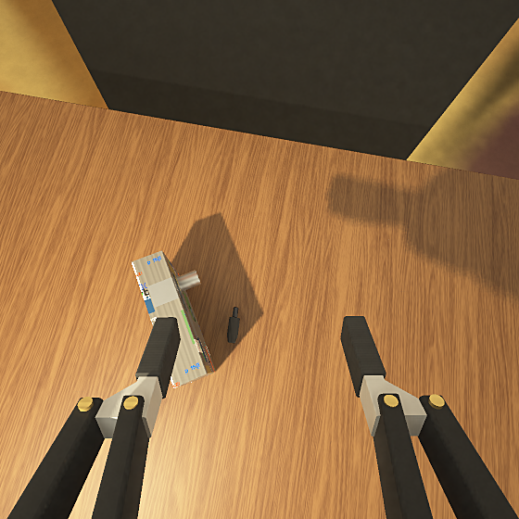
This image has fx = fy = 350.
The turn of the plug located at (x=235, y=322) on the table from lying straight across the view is 84°.
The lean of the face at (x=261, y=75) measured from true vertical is 0°.
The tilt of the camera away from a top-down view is 17°.
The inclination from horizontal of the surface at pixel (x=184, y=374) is 0°.
